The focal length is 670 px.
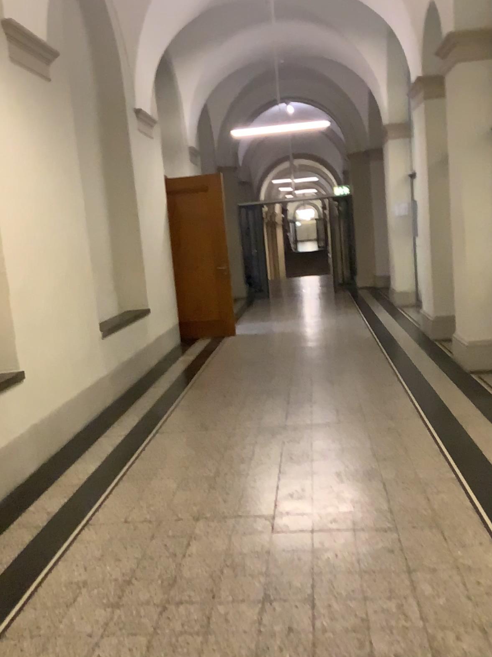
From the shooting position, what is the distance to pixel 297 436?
15.6 ft

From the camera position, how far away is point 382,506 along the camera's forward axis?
11.4ft

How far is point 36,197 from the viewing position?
15.9 ft

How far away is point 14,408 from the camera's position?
431 centimetres

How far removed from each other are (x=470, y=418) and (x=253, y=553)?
235cm

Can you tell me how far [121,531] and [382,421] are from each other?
2272 mm

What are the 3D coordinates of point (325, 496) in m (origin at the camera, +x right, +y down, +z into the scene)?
(0.44, 0.92, 3.66)

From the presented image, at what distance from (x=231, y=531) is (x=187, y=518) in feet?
0.99

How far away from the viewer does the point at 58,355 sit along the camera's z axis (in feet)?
16.3

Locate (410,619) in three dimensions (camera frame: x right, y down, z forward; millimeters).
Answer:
(606, 1068, 2467)

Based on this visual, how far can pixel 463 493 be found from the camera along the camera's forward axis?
355cm

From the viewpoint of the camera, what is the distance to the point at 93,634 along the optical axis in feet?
8.32

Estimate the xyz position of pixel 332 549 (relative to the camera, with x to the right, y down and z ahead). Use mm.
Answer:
(391, 1006, 3043)

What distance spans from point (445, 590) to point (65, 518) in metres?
2.05

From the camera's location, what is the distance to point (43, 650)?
2466 mm

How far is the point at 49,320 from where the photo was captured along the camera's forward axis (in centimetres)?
485
